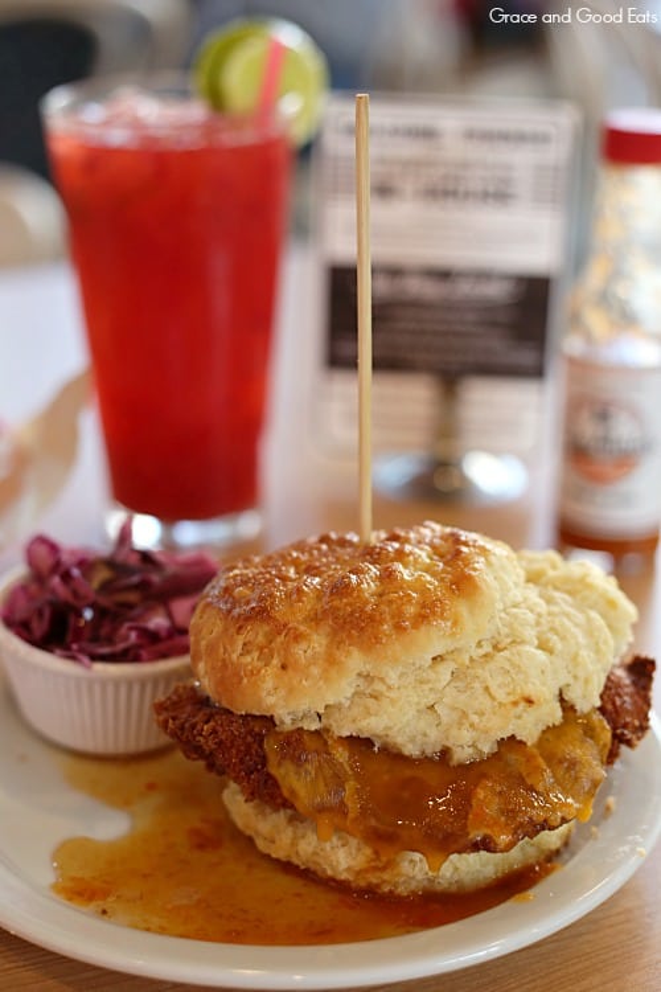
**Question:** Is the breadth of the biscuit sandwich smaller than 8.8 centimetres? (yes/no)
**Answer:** no

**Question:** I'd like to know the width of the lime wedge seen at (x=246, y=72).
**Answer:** 4.5 centimetres

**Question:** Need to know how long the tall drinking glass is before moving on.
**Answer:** 15.9 centimetres

